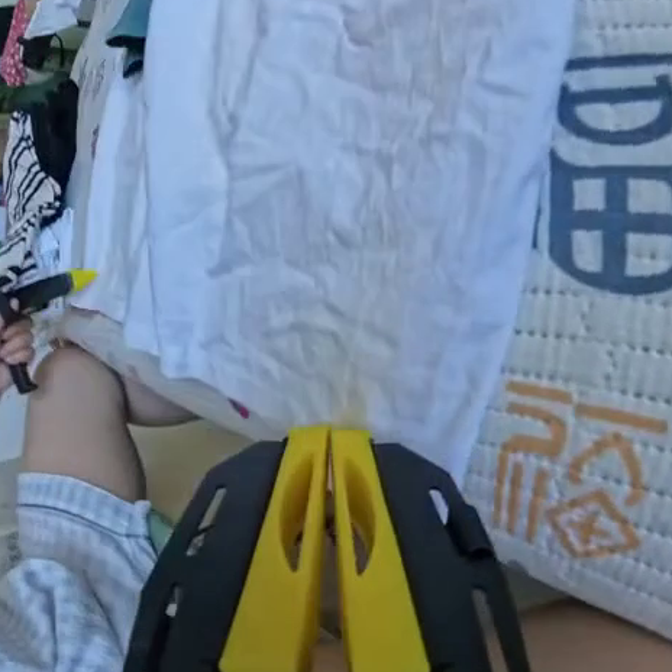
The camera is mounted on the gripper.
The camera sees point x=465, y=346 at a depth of 5.9 inches.
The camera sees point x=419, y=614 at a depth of 2.3 inches.
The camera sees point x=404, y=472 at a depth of 3.8 inches.
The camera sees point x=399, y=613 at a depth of 2.3 inches.
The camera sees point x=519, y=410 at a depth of 5.4 inches.
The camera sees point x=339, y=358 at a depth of 7.7 inches.
